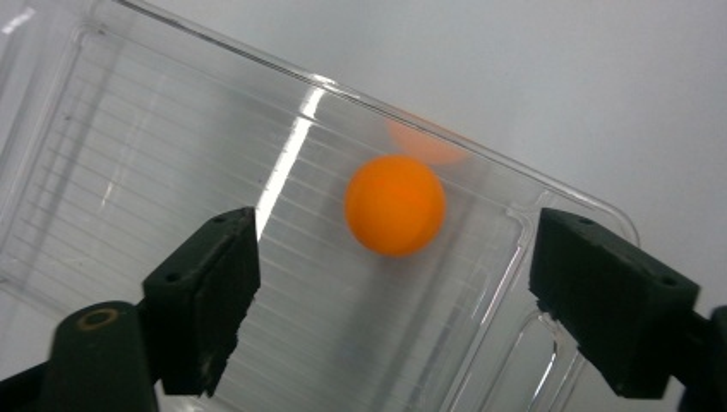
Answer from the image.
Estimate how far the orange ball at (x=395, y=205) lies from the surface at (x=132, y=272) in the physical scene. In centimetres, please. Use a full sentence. The distance from the surface at (x=132, y=272) to the orange ball at (x=395, y=205) is 14.8 centimetres.
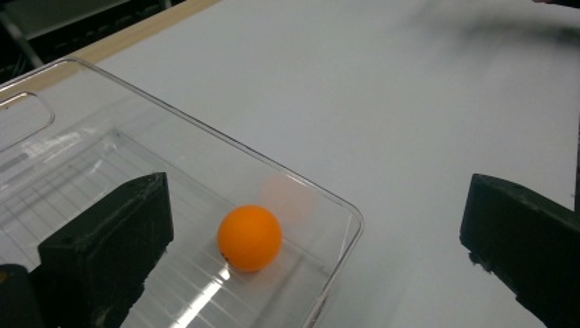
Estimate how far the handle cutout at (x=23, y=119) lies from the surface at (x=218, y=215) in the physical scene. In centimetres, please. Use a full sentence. The distance from the surface at (x=218, y=215) to the handle cutout at (x=23, y=119) is 24.1 centimetres.
